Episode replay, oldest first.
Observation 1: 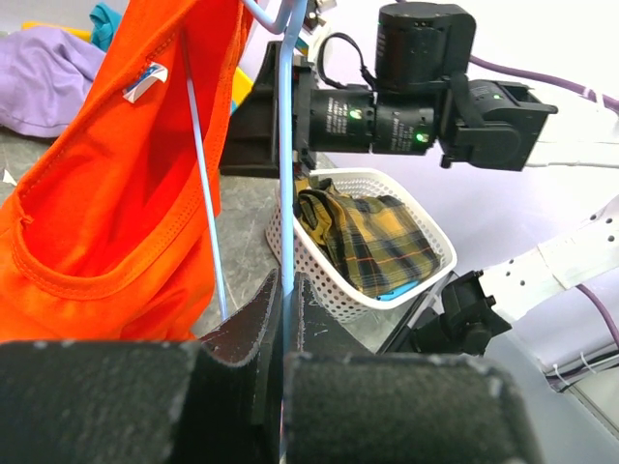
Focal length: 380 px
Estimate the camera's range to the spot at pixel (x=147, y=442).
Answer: 2.9 centimeters
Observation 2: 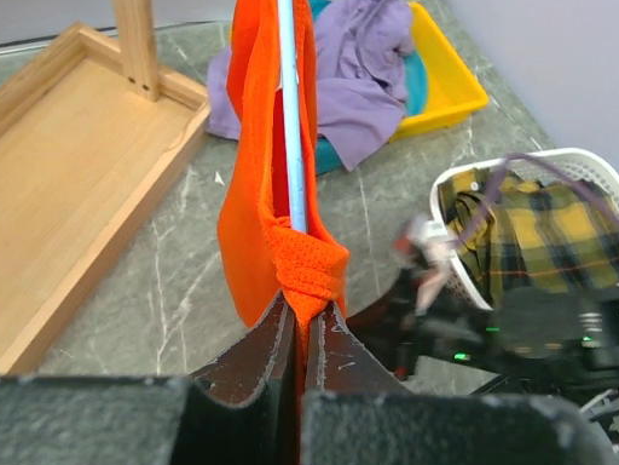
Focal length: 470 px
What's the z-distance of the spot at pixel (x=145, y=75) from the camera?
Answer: 66.8 centimeters
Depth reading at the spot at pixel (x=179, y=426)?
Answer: 3.7 centimeters
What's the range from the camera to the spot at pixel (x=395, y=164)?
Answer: 75.6 centimeters
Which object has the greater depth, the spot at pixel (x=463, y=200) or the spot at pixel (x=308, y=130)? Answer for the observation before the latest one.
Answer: The spot at pixel (x=463, y=200)
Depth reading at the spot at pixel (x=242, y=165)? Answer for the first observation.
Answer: 30.9 centimeters
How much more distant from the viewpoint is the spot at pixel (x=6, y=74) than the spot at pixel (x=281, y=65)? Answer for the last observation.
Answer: 55.1 centimeters
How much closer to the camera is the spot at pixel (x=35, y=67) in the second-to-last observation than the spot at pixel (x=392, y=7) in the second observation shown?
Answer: 31.2 centimeters
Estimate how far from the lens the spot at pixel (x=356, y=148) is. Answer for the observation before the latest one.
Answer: 33.1 centimeters
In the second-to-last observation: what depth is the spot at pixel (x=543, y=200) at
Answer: 68.8 centimeters
